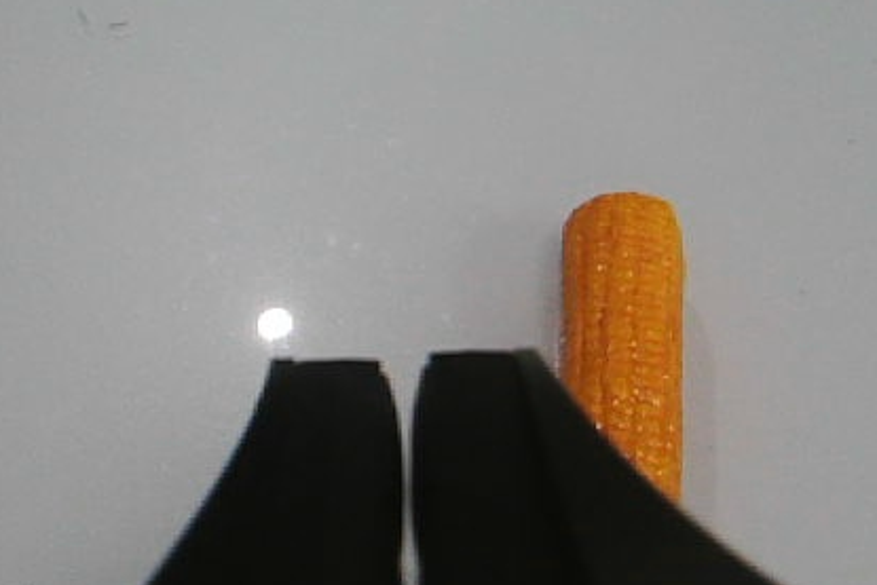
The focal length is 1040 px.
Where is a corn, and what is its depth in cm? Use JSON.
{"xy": [624, 239], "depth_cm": 36.6}
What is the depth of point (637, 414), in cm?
32.4
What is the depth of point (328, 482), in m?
0.089
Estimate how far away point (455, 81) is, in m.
0.482
